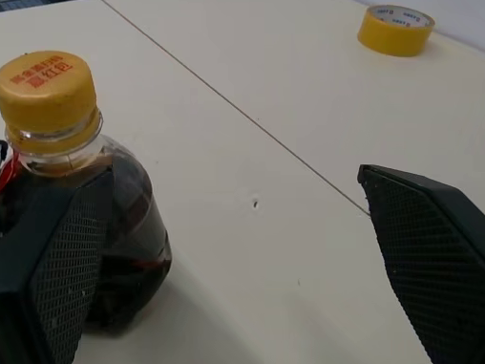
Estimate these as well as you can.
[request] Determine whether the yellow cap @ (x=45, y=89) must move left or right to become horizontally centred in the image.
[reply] right
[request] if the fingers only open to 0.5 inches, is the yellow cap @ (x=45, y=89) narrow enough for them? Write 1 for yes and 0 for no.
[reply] 0
